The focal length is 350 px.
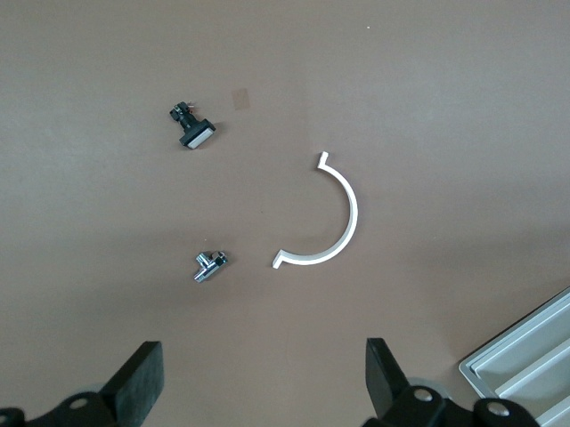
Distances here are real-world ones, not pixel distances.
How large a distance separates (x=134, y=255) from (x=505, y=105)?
622 millimetres

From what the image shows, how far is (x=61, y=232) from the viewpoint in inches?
21.29

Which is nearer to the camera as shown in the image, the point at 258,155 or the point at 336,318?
the point at 258,155

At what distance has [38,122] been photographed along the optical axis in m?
0.515

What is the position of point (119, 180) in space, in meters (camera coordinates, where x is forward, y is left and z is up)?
(0.530, 0.259, 0.058)

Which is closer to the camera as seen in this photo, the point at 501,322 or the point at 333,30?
the point at 333,30

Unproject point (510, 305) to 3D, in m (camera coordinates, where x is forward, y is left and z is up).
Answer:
(0.570, -0.371, -0.147)

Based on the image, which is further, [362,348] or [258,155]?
[362,348]

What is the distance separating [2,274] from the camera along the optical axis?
0.549 meters

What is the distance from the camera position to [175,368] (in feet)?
1.901

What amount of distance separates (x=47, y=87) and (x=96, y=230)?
22.4 cm

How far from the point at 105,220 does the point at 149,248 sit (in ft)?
0.264

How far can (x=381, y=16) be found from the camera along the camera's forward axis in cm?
50.0

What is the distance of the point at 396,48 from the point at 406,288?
1.224 feet

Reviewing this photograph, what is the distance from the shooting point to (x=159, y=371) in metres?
0.149

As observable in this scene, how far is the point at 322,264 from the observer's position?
1.824ft

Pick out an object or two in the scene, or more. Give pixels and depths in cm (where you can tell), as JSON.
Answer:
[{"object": "white half-ring clip", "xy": [354, 213]}, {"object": "small chrome fitting", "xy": [210, 264], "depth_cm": 53.5}]

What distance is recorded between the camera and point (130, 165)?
0.527 metres
